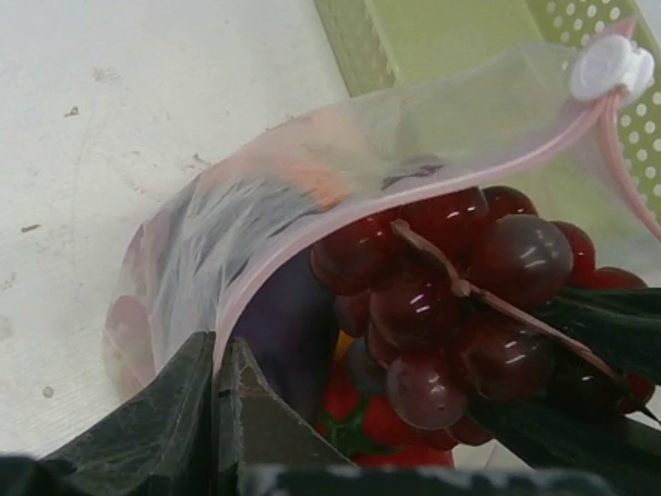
In camera coordinates, the spot at (83, 333) has a depth of 39.7 centimetres.
From the viewpoint of this photo, the spot at (577, 339) is 14.6 centimetres away.
From the lens, the spot at (334, 98) is about 51.3 centimetres away.
Measured from the camera, the spot at (50, 162) is 42.8 centimetres away.
Between the spot at (519, 250) and the spot at (397, 432), the greater distance from the camera belongs to the spot at (397, 432).
In this image, the depth of the spot at (534, 303) is roughly 14.8 centimetres.
The Euclidean distance from the spot at (577, 339) to the spot at (83, 333) measures 32.9 centimetres.
